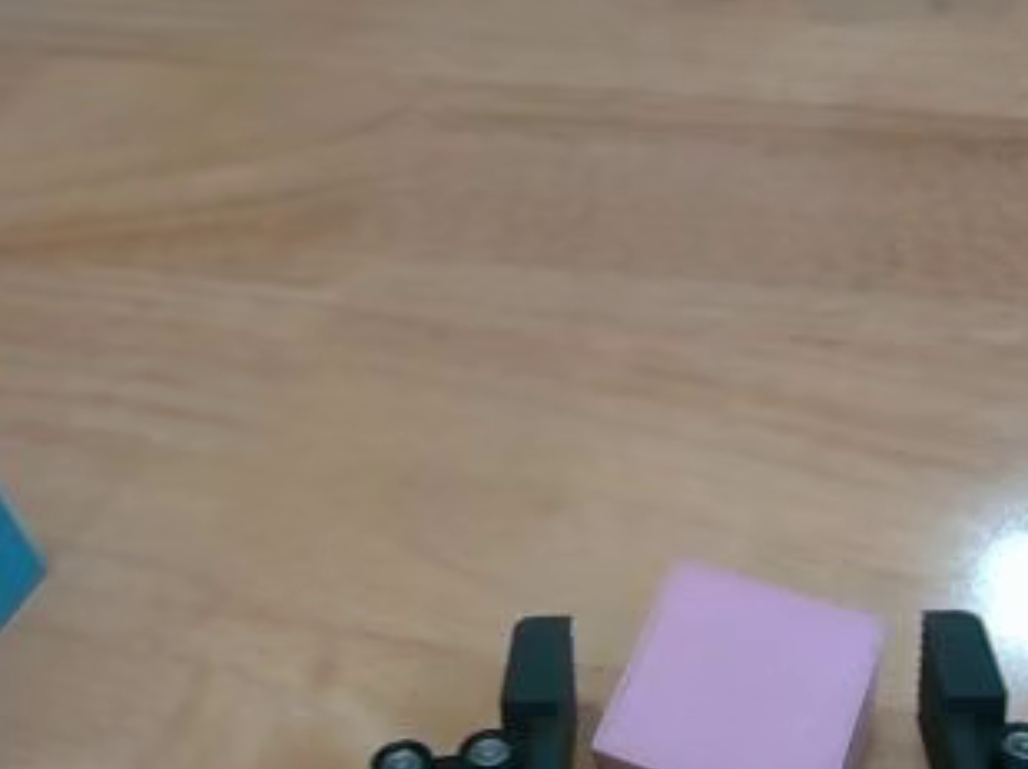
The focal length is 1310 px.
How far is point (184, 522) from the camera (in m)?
0.228
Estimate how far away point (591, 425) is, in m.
0.239
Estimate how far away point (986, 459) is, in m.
0.229
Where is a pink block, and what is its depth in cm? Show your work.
Location: (731, 730)
Opposite edges: (614, 696), (852, 767)
Apparent size = sqrt((852 - 614)^2 + (767 - 696)^2) = 248 px
Physical size: about 3.0 cm
Depth = focal length * physical size / apparent size = 1310 * 3.0 / 248 = 15.8 cm
